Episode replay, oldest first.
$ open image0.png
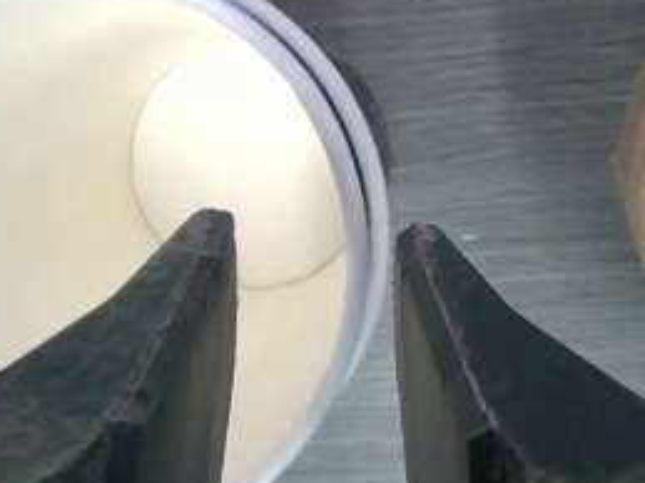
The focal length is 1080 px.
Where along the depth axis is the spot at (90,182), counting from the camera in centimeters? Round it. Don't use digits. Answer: Twenty-three centimetres
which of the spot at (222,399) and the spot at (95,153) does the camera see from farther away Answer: The spot at (95,153)
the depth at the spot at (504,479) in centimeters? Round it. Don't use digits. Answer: Six centimetres
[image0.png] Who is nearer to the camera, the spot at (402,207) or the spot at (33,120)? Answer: The spot at (33,120)
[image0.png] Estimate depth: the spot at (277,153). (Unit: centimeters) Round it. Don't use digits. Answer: Twenty-two centimetres
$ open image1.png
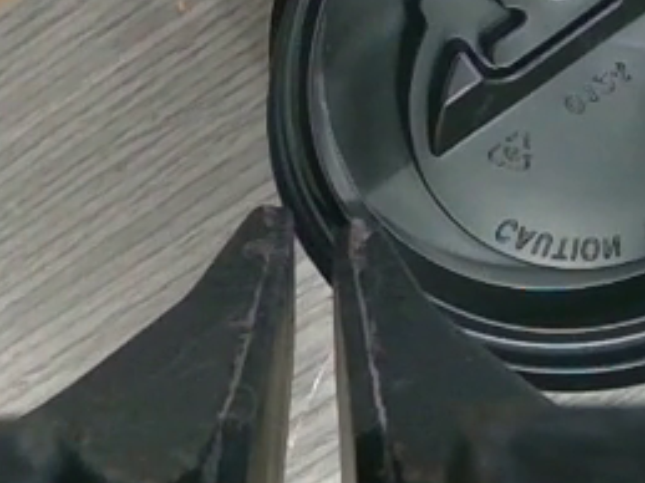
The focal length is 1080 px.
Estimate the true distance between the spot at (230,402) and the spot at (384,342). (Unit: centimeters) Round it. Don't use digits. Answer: Two centimetres
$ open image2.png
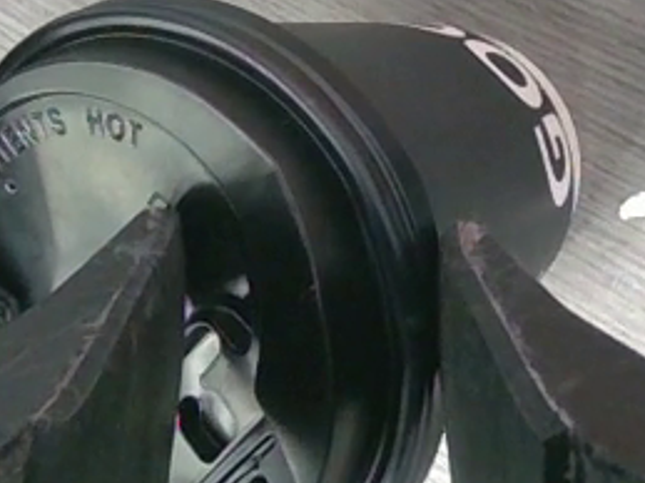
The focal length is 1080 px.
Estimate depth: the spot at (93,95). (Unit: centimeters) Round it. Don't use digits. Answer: Fifteen centimetres
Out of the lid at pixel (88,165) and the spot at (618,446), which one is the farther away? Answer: The lid at pixel (88,165)
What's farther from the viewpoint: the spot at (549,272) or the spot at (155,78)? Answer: The spot at (549,272)
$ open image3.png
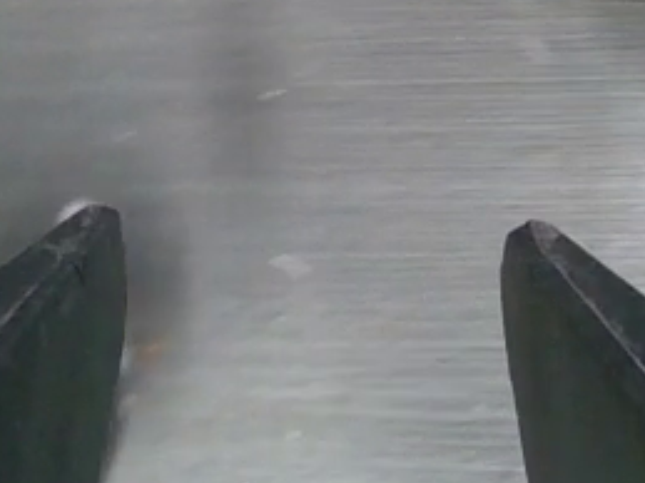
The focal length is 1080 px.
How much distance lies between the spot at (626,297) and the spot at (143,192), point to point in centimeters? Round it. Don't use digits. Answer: Twenty-two centimetres
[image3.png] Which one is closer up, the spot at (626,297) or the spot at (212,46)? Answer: The spot at (626,297)
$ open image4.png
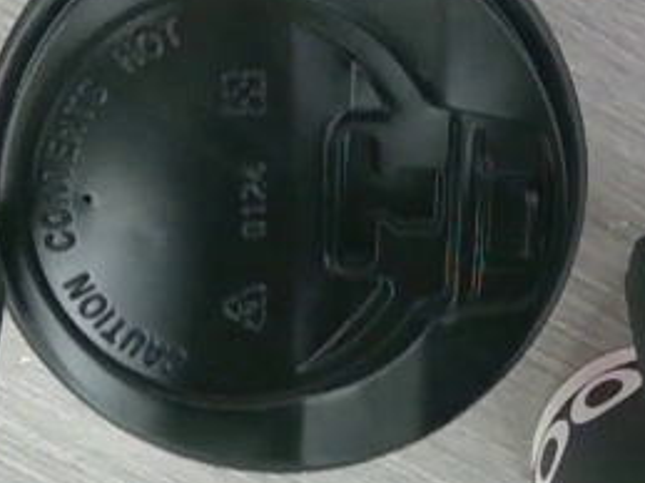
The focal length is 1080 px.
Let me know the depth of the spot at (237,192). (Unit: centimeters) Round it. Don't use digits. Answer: Fifteen centimetres
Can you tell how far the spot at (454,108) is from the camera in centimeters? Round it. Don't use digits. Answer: Fifteen centimetres
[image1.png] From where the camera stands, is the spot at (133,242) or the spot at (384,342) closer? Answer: The spot at (384,342)
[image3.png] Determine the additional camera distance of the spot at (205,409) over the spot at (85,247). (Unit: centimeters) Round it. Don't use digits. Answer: Twenty centimetres
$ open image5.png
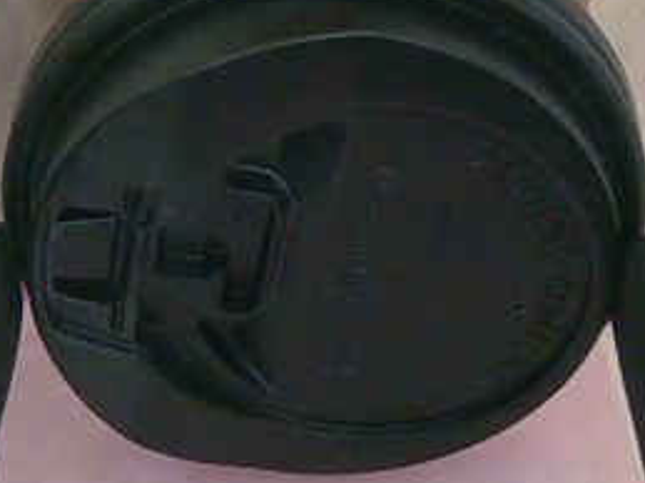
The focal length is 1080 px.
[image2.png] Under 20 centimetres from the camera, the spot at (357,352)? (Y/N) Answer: Y
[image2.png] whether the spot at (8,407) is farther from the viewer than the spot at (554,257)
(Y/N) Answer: N
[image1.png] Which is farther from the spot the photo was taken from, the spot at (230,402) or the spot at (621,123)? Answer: The spot at (621,123)
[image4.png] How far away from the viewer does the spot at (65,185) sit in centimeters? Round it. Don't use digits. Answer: Fifteen centimetres
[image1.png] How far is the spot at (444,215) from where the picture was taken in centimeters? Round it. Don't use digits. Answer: Sixteen centimetres
